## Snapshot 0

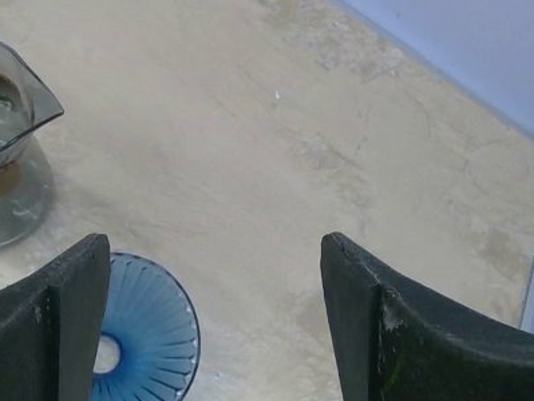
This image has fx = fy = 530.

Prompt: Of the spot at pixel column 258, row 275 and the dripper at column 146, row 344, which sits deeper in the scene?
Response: the spot at pixel column 258, row 275

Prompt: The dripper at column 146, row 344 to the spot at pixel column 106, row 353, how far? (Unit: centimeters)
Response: around 3.6 cm

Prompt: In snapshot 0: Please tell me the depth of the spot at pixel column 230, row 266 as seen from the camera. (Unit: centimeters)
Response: around 39.9 cm

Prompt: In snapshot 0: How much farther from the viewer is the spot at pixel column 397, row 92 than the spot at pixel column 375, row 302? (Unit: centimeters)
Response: around 43.2 cm

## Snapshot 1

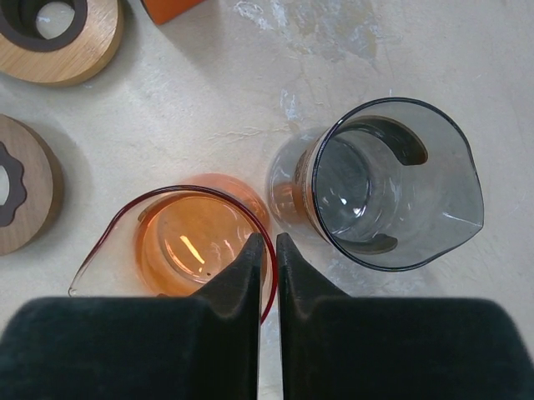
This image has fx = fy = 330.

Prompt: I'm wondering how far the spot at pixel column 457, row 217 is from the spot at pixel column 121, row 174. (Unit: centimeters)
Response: around 22.4 cm

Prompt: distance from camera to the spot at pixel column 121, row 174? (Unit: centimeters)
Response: around 24.7 cm

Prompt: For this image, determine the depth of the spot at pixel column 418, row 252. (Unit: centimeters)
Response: around 14.4 cm

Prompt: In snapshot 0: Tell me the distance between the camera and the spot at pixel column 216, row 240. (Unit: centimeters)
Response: around 40.2 cm

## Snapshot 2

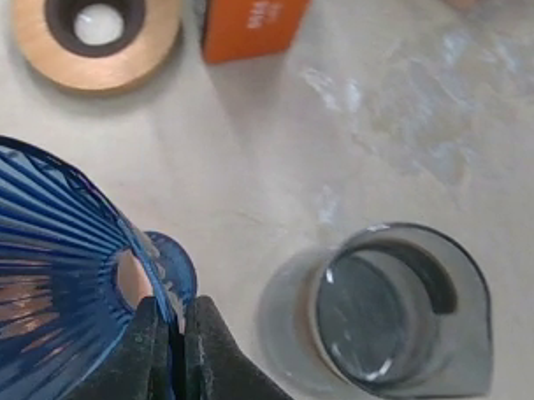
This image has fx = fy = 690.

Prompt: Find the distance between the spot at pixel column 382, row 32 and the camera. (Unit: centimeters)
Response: around 45.1 cm

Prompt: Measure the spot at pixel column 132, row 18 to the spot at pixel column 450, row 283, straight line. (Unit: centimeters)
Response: around 23.3 cm

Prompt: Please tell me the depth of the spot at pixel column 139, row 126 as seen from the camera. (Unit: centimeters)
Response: around 41.7 cm

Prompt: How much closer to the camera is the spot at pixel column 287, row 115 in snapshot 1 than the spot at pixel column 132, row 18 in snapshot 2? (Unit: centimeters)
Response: 14.8 cm

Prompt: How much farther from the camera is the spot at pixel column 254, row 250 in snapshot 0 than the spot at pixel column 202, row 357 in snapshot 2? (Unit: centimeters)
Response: 30.7 cm

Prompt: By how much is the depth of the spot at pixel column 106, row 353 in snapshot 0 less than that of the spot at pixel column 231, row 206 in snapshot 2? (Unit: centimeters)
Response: 7.4 cm

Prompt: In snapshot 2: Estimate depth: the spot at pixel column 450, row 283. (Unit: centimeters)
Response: around 31.4 cm

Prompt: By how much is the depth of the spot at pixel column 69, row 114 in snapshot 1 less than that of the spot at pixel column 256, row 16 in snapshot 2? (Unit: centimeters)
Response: 13.2 cm

